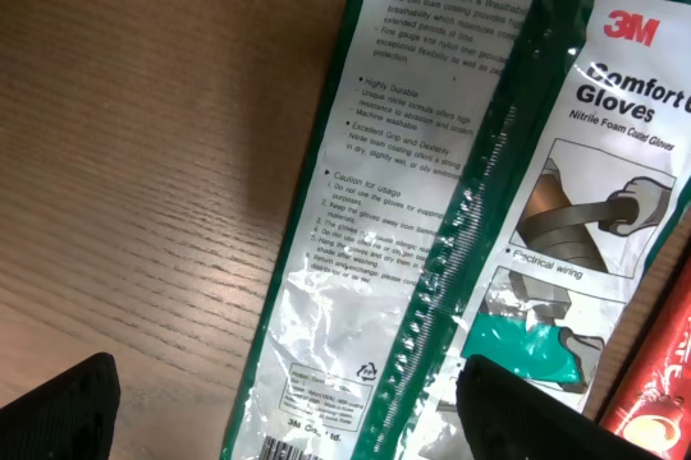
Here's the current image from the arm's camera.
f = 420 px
Operator: For the next grasp on the package at (490, 203), shift left or shift right? Reply in plain English.
Robot: The package at (490, 203)? right.
Operator: Tell me how much farther the gripper must advance to line up with the package at (490, 203). Reply in plain English.
Robot: 6.6 centimeters or so.
Operator: Based on the hand-eye camera, up or down to aim at the package at (490, 203)? Reply in plain English.
Robot: Up, in its own frame.
